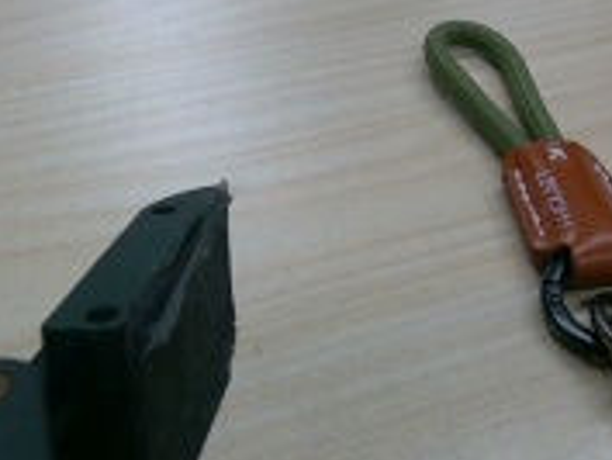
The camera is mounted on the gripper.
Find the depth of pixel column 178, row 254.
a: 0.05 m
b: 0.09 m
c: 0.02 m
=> b
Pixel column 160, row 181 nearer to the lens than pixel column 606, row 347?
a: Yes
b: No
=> b
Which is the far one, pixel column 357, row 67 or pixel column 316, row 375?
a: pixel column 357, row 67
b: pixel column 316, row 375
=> a
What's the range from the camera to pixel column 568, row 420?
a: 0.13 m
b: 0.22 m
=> a
